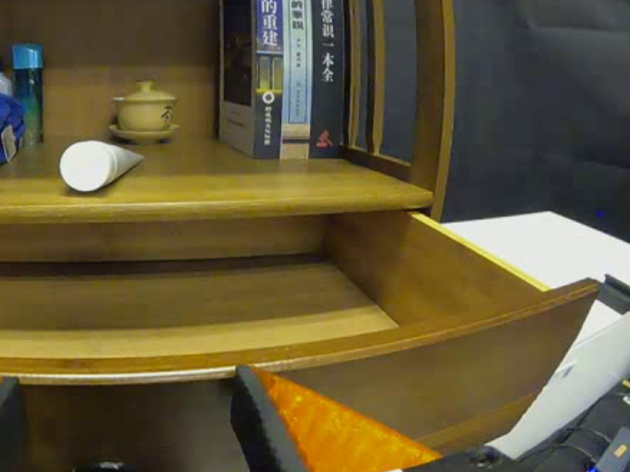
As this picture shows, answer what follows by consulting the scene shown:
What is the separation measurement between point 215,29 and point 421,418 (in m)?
0.628

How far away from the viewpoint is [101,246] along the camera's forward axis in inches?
18.04

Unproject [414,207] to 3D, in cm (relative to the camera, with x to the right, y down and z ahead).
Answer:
(8.9, -2.6, 40.7)

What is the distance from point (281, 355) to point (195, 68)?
573 mm

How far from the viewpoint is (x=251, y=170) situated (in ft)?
1.475

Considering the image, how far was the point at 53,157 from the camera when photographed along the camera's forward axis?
0.439m

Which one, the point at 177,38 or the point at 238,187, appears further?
the point at 177,38

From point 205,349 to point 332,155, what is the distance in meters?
0.297

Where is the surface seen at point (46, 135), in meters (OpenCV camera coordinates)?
(-0.372, -0.164, 0.569)

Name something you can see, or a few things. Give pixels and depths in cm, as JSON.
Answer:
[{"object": "tube", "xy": [98, 165], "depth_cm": 30.4}, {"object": "countertop", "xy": [200, 185], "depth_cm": 36.9}, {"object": "cup", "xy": [145, 109], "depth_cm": 52.5}, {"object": "drawer", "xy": [114, 314], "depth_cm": 37.8}]

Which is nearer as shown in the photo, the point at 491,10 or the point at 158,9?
the point at 158,9

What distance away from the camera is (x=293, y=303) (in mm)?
451

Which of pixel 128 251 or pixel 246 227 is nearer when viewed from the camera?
pixel 128 251

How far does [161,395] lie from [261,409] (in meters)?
0.057

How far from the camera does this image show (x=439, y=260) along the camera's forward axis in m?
0.376

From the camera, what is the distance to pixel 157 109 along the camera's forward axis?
1.747 feet

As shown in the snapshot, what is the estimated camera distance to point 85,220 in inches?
11.48

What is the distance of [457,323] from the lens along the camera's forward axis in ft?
0.754
